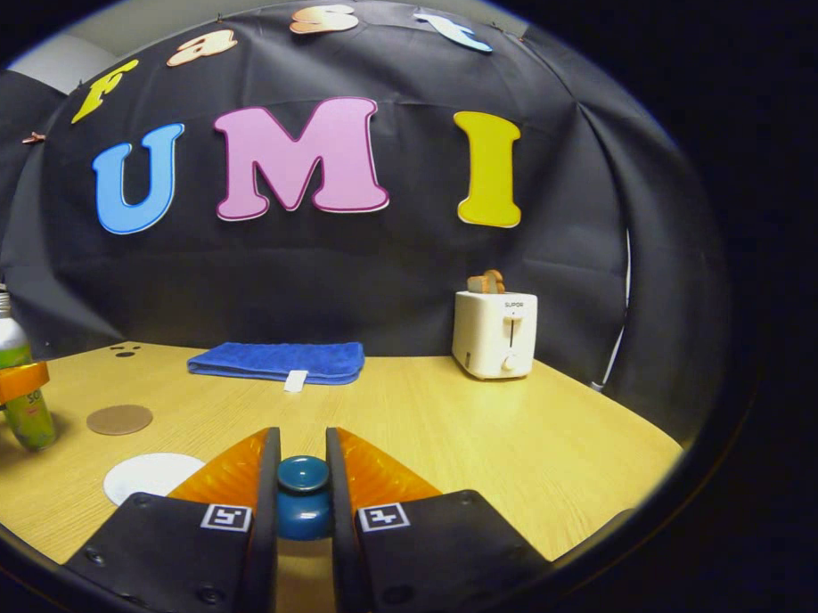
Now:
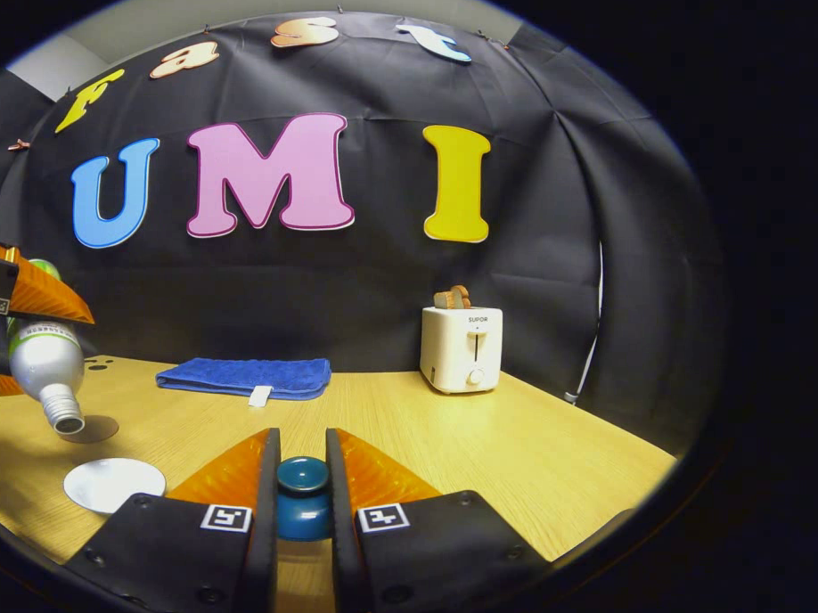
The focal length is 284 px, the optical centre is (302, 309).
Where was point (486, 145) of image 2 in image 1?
[515, 132]
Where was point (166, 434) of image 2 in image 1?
[202, 420]
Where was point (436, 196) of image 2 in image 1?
[469, 181]
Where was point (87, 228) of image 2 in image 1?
[112, 214]
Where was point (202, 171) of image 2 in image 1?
[231, 155]
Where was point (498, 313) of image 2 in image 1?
[533, 298]
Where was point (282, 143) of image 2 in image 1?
[312, 127]
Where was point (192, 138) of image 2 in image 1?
[218, 122]
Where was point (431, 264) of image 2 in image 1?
[465, 248]
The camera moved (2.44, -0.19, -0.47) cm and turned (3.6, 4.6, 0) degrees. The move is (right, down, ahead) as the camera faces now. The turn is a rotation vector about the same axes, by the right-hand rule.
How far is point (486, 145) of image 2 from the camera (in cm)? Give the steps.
Same point in image 1: (515, 132)
Lens distortion: too large to triangulate
Estimated depth ≈ 44.8 cm
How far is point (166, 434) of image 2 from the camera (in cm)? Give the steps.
Same point in image 1: (202, 420)
Lens distortion: too large to triangulate
Estimated depth ≈ 32.3 cm
